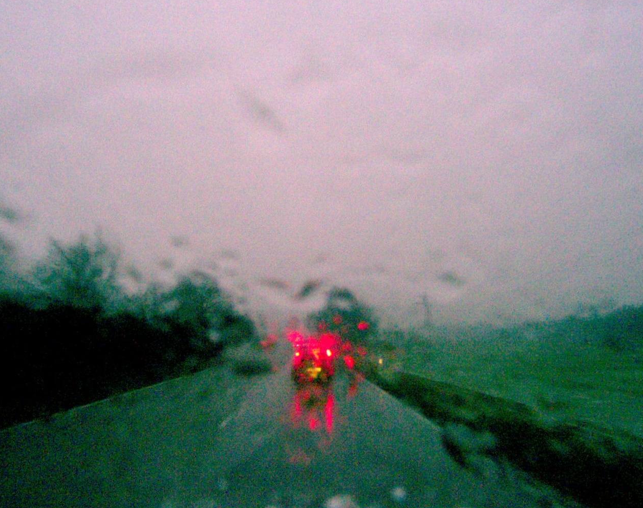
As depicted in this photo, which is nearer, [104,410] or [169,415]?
[169,415]

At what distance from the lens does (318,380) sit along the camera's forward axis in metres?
17.1

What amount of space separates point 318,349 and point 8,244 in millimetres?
11755

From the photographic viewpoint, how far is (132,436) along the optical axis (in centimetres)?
762

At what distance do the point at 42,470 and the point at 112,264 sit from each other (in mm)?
26554

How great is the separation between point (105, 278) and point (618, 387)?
39.1m

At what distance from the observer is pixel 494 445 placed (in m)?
6.66

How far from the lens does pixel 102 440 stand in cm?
724

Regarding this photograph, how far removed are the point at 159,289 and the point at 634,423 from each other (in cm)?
3736

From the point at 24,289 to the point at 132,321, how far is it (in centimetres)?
1808

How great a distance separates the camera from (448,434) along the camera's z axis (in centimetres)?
779

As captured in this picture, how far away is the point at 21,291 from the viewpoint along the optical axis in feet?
64.9

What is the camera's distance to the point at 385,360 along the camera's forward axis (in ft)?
67.2

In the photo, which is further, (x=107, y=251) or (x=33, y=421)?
(x=107, y=251)

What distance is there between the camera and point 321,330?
57.3 feet

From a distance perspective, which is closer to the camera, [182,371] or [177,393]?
[177,393]

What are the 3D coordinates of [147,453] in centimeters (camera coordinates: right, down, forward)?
(-239, 271, 638)

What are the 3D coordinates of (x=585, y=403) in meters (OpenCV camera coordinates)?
(16.33, 9.20, 30.31)

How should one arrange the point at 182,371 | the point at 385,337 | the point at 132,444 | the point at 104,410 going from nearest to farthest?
the point at 132,444 → the point at 104,410 → the point at 385,337 → the point at 182,371

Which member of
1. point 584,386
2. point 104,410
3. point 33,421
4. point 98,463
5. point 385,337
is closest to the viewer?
point 98,463

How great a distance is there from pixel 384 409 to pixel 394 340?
289 cm

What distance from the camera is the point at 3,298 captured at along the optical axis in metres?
17.1

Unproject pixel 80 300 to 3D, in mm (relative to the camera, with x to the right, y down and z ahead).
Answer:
(-13661, 2648, 27547)
